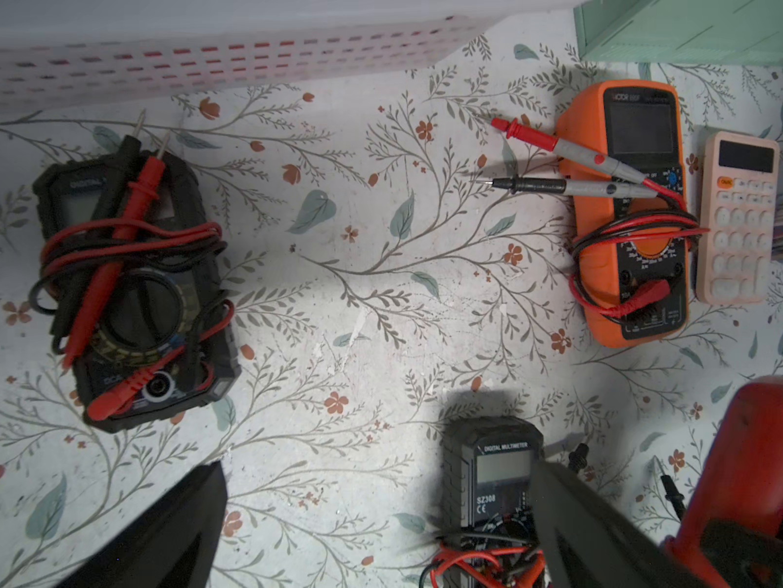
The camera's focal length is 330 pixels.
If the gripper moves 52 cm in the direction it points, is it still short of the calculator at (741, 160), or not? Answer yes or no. No
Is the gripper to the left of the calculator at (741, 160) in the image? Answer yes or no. Yes
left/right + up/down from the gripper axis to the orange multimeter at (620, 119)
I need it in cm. In the gripper's own frame, pointing the fingers straight at the orange multimeter at (620, 119) calls for a shift of 16.8 cm to the right and 8.6 cm up.
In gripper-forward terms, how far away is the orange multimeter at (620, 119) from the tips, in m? Approx. 0.188 m.
